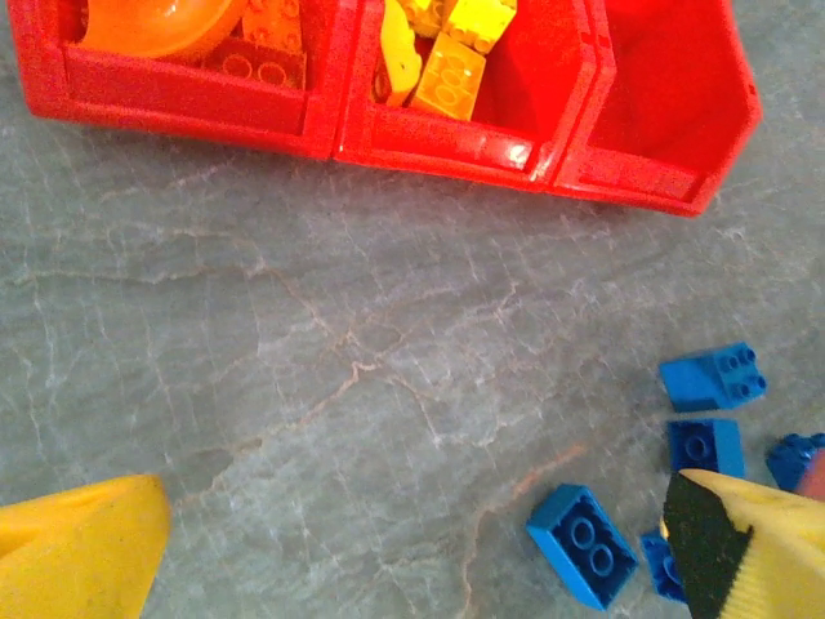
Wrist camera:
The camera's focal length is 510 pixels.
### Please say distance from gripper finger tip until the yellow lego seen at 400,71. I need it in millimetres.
Roughly 226 mm.

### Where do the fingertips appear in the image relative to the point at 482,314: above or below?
In the image, the fingertips are below the point at 482,314.

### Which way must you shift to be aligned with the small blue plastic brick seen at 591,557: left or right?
Confirmed: right.

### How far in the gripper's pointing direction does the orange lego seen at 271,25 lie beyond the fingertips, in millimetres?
Roughly 217 mm ahead of the tips.

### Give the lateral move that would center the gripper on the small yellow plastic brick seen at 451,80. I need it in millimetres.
I'd say 20 mm to the right.

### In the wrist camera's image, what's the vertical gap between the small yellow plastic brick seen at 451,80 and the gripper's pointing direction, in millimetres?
Go 65 mm up.

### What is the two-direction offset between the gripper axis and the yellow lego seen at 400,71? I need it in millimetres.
To line the gripper up with the yellow lego seen at 400,71 in its own frame, it should move 8 mm to the left and 70 mm up.

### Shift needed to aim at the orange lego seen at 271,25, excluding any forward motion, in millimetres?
It needs 72 mm to the left and 91 mm up.

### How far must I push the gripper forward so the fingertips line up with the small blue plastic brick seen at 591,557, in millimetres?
97 mm along the approach axis.

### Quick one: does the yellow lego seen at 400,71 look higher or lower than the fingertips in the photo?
In the photo, the yellow lego seen at 400,71 appears higher than the fingertips.

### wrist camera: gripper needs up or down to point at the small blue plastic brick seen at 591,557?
Down, in its own frame.

